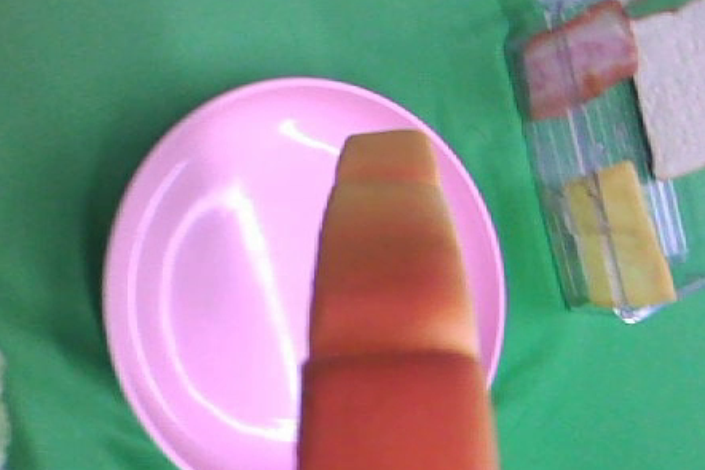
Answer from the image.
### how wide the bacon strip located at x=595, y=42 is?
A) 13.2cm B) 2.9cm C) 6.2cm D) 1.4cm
C)

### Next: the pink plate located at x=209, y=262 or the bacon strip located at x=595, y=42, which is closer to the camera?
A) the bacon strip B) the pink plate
B)

